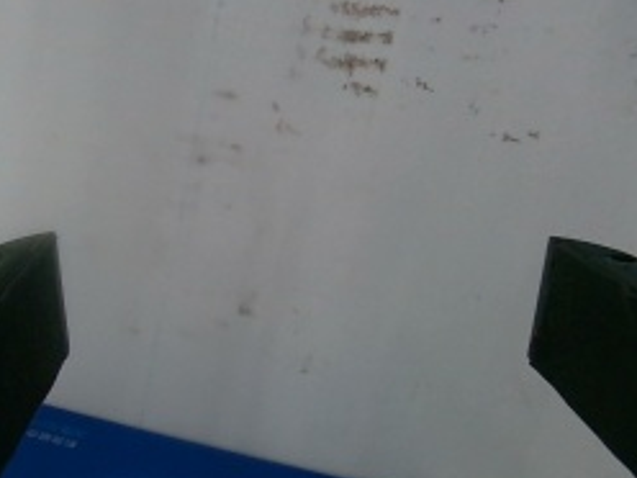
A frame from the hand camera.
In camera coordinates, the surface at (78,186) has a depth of 25.6 cm.
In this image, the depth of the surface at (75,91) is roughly 24.5 cm.
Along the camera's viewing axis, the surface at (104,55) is 24.2 cm out.
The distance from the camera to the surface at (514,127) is 25.3 cm.
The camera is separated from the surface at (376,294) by 27.0 cm.
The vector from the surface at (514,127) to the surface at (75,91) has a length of 19.8 cm.
